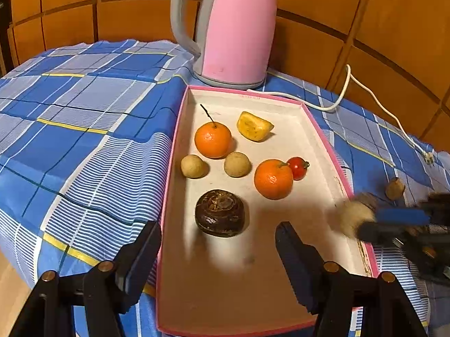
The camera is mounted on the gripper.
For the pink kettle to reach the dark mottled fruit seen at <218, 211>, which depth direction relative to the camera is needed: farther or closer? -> Closer
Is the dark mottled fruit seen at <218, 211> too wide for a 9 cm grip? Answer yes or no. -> No
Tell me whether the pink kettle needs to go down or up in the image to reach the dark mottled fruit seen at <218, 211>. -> Down
